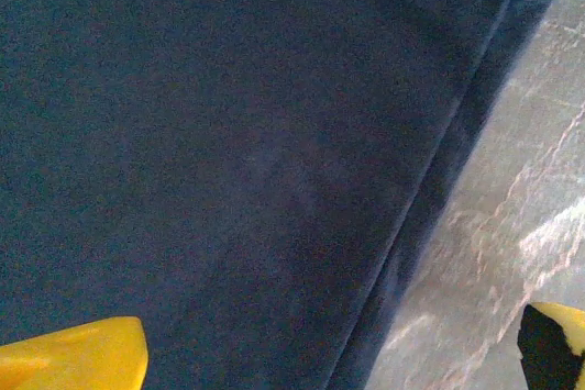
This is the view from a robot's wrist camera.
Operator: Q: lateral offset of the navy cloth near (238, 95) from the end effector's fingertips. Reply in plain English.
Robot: Measured left/right from the fingertips, the navy cloth near (238, 95) sits 1.1in left.
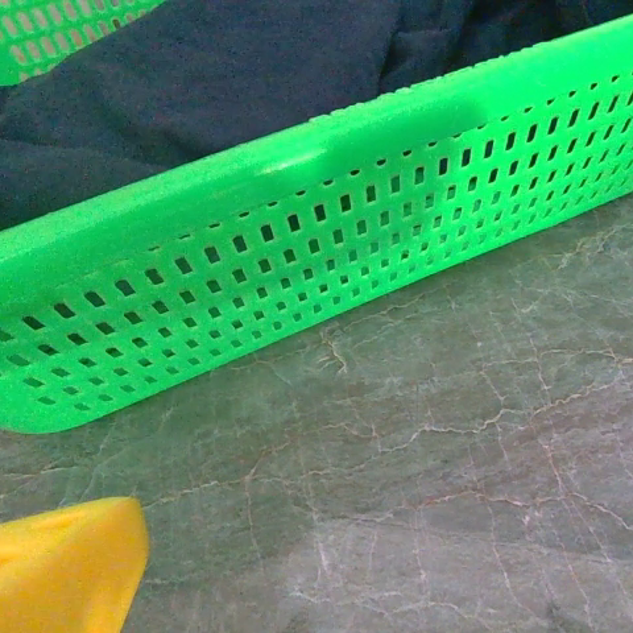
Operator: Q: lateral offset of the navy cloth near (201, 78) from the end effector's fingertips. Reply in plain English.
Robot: Measured left/right from the fingertips, the navy cloth near (201, 78) sits 2.9in left.
